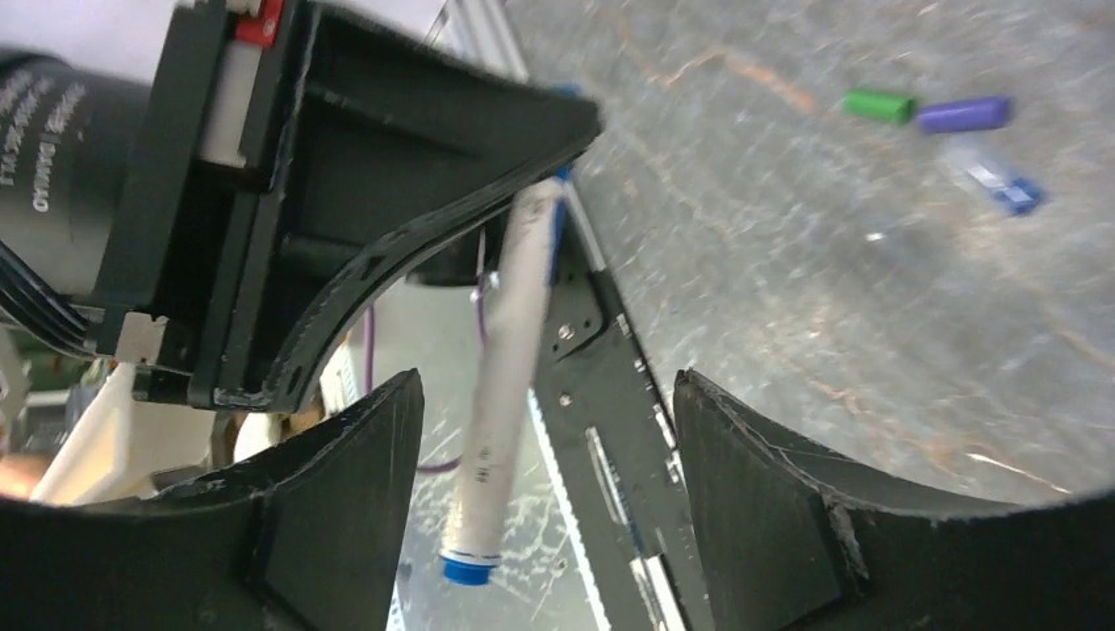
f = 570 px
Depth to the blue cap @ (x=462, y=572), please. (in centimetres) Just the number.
14.6
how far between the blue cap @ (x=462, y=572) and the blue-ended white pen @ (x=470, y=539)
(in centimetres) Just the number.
1.0
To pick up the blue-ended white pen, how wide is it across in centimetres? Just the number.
1.4
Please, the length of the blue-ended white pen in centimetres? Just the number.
11.0
